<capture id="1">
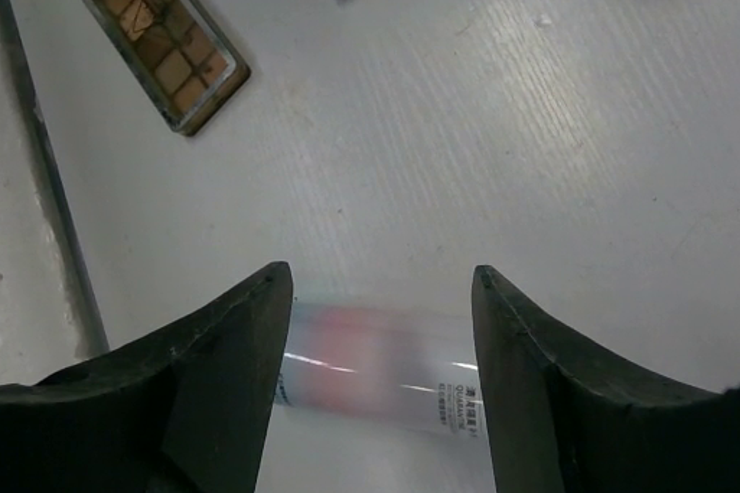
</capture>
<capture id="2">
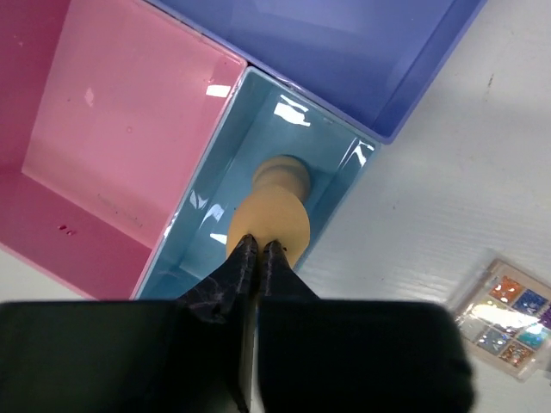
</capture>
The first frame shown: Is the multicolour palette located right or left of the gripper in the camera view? left
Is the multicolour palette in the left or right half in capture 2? right
